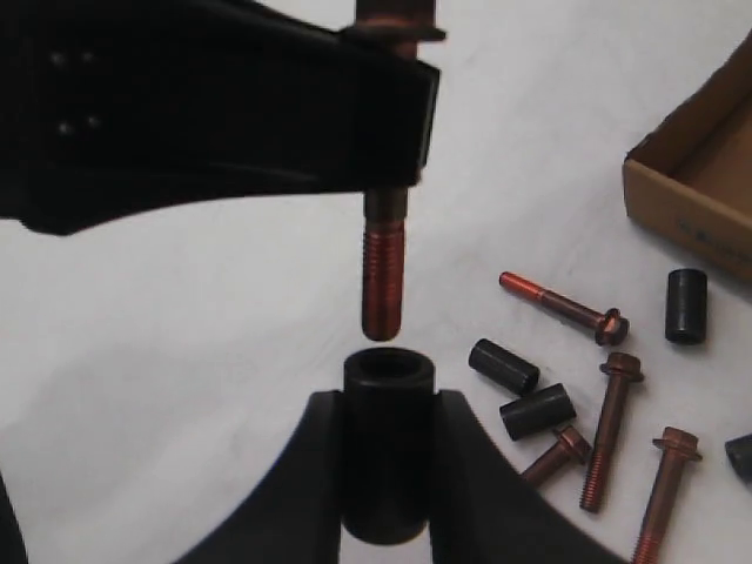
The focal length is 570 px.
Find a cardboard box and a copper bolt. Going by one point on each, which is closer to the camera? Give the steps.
Cardboard box: at (711, 146), depth ≈ 32.6 cm
Copper bolt: at (570, 449), depth ≈ 26.5 cm
Compare the depths: 26.5 < 32.6
Answer: copper bolt
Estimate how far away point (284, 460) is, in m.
0.088
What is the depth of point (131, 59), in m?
0.072
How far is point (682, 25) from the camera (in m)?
0.375
